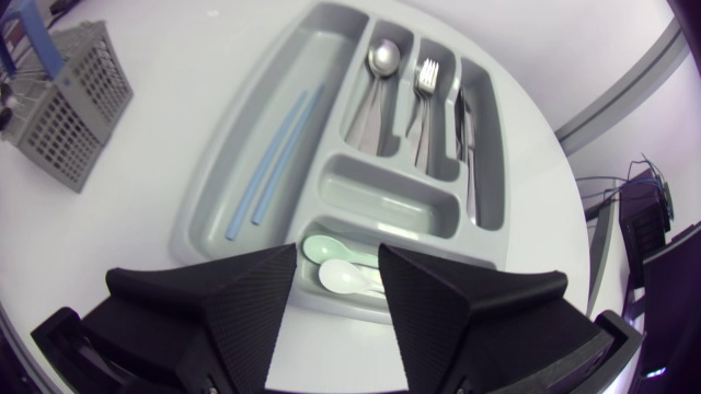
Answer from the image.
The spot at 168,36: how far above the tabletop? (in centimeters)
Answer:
0 cm
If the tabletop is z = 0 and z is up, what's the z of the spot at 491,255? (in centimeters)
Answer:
4 cm
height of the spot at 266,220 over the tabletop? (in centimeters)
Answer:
0 cm
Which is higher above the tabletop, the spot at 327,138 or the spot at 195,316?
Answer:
the spot at 195,316
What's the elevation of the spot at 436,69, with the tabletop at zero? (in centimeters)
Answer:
2 cm
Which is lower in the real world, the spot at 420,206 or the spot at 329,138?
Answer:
the spot at 420,206
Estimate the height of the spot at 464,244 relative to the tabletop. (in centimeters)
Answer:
4 cm
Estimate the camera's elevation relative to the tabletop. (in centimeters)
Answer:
21 cm
